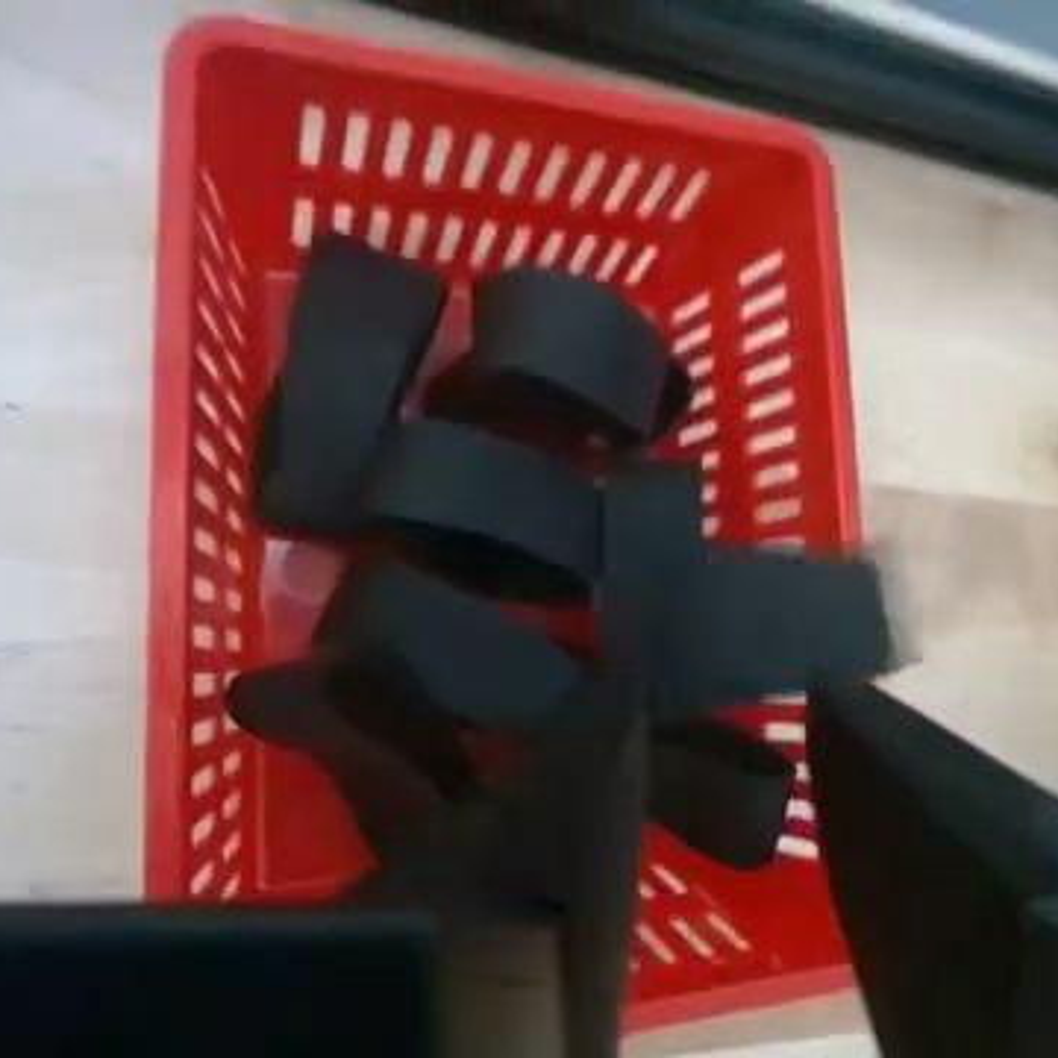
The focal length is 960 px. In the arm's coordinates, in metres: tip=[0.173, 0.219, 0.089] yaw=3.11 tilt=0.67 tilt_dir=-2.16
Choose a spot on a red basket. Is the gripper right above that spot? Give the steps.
Red basket: pixel (495, 166)
Where the gripper would land: (734, 704)
Offset right in the image ≈ -0.017 m
Offset up in the image ≈ 0.098 m
Image right, in the arm's axes = (cos(yaw), sin(yaw)) = (cos(3.11), sin(3.11)) = (-1.000, 0.032)
Image up, in the arm's axes = (-sin(yaw), cos(yaw)) = (-0.032, -1.000)
Move = offset right × image right + offset up × image up = -0.017 × (-1.000, 0.032) + 0.098 × (-0.032, -1.000) = (0.014, -0.099) m
New position = tip + move = (0.173, 0.219) + (0.014, -0.099) = (0.187, 0.120) m
Length of the move = √(0.014² + (-0.099)²) = 0.100 m
Lined up (within 0.02 m)? 0.100 ≥ 0.02, so no
